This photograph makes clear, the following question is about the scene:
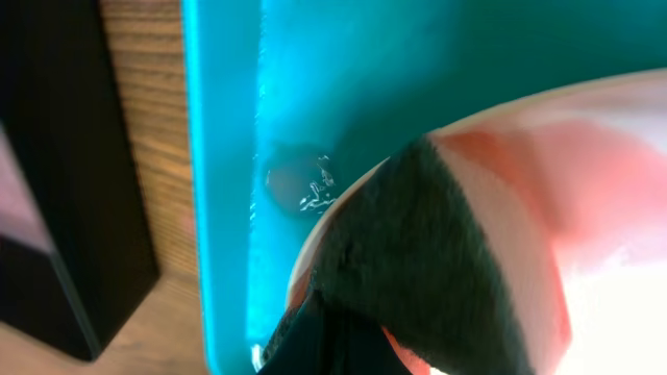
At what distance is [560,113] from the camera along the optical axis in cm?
7.7

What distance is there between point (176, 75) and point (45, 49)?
3.6cm

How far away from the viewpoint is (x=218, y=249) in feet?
0.435

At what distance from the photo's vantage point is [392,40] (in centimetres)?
8.5

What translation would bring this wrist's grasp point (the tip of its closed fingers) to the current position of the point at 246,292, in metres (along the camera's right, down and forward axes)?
(-0.040, 0.014, 0.059)

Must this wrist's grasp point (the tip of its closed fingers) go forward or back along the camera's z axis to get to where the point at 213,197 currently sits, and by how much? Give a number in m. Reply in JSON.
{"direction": "forward", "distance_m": 0.022}

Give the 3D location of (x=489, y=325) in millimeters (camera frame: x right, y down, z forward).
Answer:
(35, 31, 76)

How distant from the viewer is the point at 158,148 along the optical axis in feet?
0.448

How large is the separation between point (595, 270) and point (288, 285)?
0.105 meters

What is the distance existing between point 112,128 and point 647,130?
0.164m

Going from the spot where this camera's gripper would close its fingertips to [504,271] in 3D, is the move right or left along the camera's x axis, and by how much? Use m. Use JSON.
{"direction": "right", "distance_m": 0.041}

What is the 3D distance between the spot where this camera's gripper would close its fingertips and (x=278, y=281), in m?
0.055

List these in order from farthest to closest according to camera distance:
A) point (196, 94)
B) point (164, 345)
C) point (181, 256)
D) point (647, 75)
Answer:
point (164, 345) → point (181, 256) → point (196, 94) → point (647, 75)

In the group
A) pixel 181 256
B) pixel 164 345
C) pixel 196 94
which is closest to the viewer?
pixel 196 94

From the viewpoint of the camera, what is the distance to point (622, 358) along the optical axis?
3.96 inches

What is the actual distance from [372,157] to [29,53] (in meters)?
0.102

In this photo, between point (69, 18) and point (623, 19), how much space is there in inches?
5.82

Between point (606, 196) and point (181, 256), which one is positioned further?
point (181, 256)

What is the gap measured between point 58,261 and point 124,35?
8.2cm

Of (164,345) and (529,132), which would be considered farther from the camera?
(164,345)

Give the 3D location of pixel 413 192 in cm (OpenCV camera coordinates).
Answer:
(1.8, 0.1, 8.0)

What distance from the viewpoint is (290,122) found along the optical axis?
0.352ft

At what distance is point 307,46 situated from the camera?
9.4 cm

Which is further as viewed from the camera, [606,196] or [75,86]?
[75,86]

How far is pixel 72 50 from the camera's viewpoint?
0.352 ft

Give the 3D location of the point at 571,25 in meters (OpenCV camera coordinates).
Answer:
(0.050, -0.035, 0.071)

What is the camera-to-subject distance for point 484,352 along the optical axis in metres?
0.074
